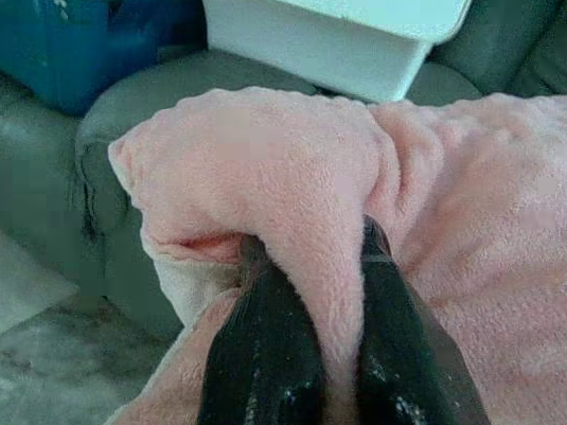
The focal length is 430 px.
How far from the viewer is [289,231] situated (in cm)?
6.9

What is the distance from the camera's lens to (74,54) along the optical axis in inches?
22.06

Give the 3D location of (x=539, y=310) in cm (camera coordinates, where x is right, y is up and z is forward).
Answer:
(5.0, -1.9, 8.4)

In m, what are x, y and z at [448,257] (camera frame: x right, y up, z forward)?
(0.038, -0.010, 0.099)

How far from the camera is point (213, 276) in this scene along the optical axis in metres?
0.11

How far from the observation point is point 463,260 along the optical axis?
0.10 metres

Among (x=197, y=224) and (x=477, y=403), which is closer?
(x=477, y=403)

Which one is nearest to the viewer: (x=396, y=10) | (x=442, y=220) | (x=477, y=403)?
(x=477, y=403)

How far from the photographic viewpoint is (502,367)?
3.01 inches

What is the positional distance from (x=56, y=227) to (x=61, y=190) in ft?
0.25

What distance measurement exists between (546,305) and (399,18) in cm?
44.6

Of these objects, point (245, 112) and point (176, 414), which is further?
point (245, 112)

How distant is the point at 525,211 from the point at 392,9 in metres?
0.42

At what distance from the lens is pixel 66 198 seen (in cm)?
62.2

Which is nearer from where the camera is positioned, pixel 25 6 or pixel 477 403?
pixel 477 403

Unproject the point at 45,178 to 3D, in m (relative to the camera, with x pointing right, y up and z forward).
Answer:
(-0.335, 0.048, 0.610)

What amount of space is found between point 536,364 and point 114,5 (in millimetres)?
606

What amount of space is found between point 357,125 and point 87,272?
2.635ft

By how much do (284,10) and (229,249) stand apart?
503 millimetres

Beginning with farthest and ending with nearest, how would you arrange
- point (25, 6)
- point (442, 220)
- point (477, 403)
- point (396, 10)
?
point (25, 6), point (396, 10), point (442, 220), point (477, 403)

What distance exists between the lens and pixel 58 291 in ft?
3.05

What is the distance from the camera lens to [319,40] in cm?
54.6

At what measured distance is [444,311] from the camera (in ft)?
0.29
